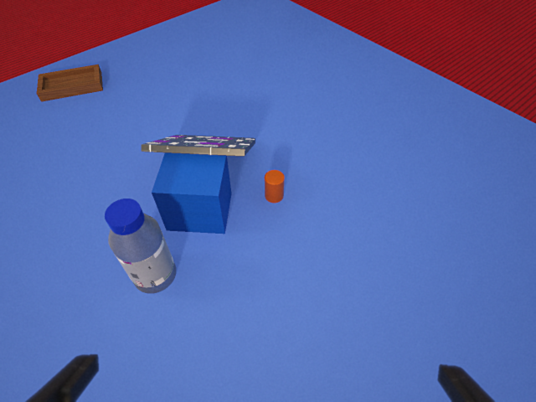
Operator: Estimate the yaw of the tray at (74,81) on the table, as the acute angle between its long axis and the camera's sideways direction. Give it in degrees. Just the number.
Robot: 18
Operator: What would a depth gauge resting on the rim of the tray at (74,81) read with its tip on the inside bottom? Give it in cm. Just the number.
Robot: 0.8
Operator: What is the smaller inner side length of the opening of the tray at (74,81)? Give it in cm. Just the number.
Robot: 4.0
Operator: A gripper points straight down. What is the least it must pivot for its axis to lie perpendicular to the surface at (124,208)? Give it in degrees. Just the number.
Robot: 0
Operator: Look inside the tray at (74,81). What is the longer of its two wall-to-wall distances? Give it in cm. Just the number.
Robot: 8.0
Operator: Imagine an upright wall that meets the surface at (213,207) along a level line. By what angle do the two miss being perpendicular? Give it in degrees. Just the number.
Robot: 90
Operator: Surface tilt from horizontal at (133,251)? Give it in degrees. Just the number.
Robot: 67
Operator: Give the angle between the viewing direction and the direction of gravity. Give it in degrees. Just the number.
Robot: 38
